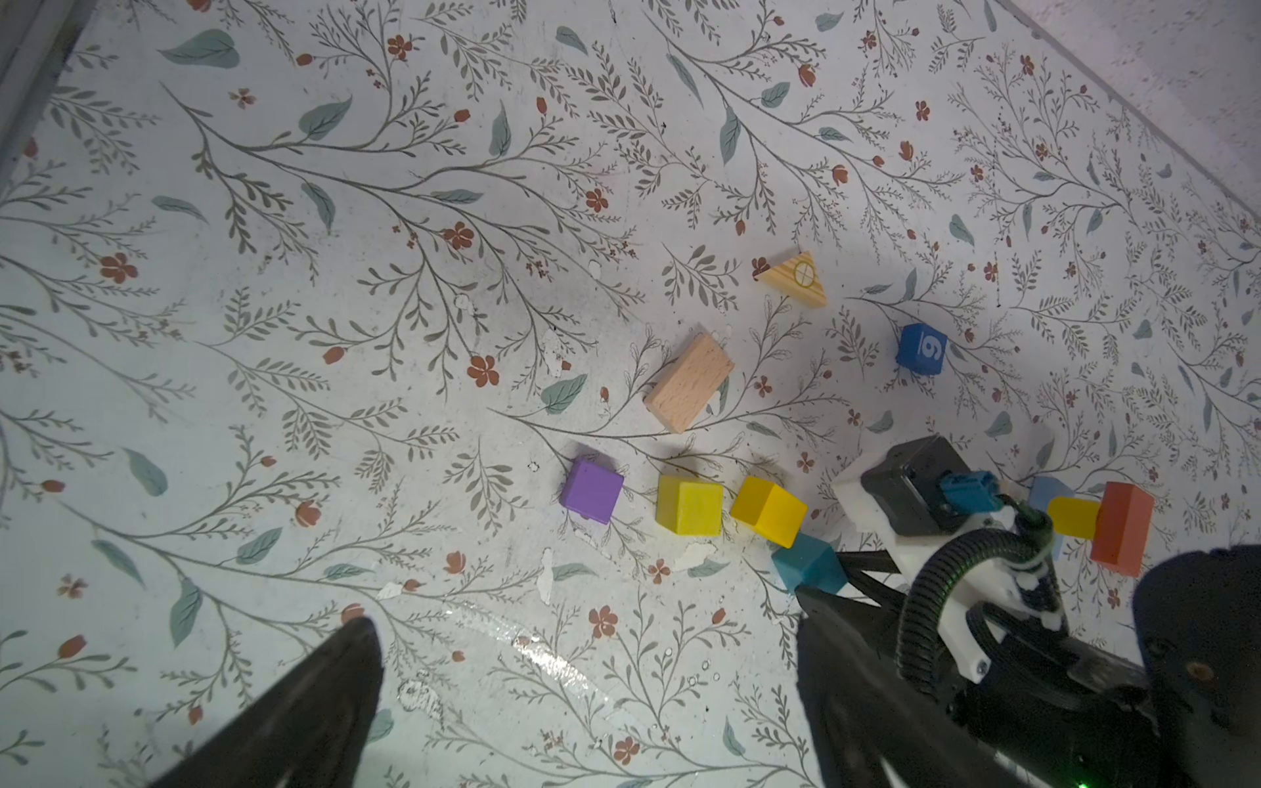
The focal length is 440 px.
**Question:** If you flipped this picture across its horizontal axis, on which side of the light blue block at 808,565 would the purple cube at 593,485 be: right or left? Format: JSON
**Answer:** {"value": "left"}

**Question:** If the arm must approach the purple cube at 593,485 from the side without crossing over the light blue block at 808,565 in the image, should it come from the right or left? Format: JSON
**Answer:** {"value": "left"}

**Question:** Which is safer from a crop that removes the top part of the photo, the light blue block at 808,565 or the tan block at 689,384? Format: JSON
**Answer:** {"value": "the light blue block"}

